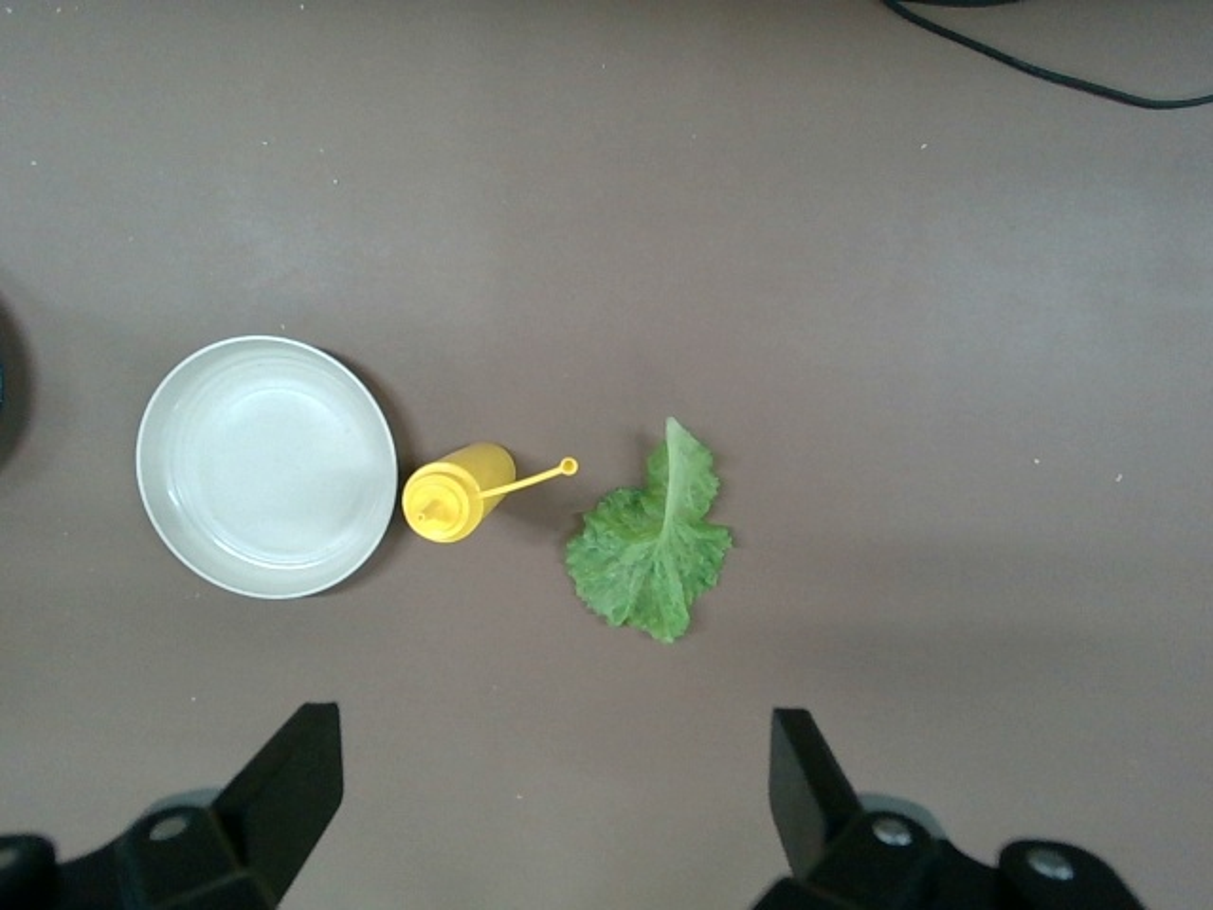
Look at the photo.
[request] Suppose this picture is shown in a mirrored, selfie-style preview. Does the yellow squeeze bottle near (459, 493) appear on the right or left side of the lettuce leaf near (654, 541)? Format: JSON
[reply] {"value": "right"}
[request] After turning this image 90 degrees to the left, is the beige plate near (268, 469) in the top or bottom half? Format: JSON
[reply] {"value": "bottom"}
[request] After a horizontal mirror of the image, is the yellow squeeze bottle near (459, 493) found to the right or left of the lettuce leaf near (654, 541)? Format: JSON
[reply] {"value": "right"}
